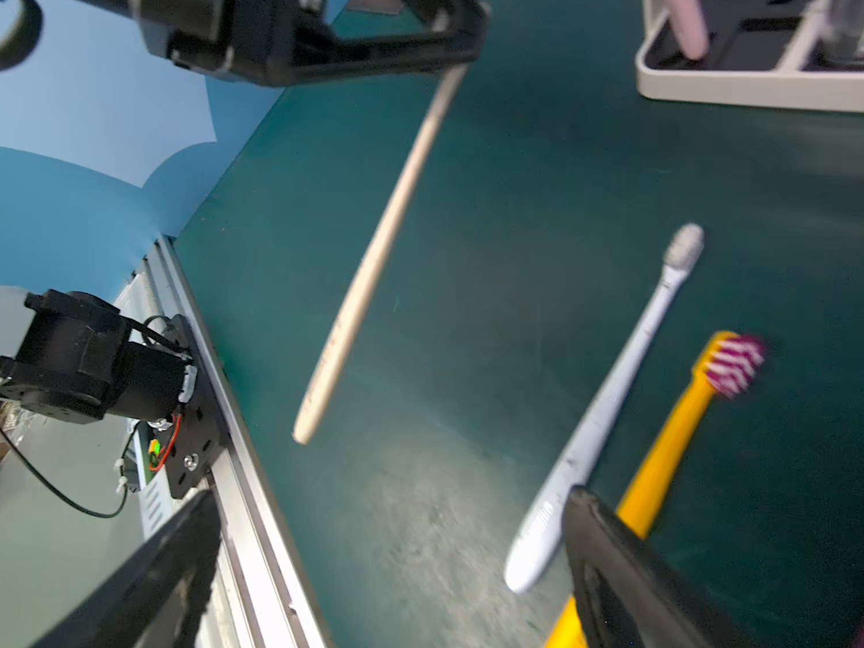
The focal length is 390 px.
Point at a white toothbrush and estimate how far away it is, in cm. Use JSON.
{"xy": [604, 413], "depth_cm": 18.7}
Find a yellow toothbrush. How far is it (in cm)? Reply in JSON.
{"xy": [679, 443], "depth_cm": 16.9}
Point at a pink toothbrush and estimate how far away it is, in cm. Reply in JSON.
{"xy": [684, 13], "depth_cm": 20.4}
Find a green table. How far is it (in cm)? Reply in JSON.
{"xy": [487, 180], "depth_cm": 29.2}
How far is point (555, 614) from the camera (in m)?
0.172
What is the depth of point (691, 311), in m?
0.189
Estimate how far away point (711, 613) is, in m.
0.061
